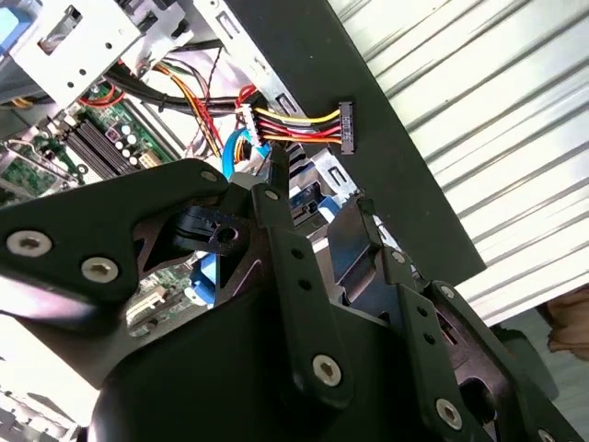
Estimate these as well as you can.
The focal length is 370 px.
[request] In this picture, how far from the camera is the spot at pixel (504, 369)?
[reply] 9.5 centimetres
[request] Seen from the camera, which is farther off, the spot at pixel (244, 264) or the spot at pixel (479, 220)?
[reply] the spot at pixel (479, 220)
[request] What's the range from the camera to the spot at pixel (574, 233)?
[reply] 40.3 centimetres
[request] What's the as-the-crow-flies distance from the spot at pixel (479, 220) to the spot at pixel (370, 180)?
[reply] 26.5 centimetres
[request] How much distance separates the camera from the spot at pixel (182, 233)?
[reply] 10.1 centimetres
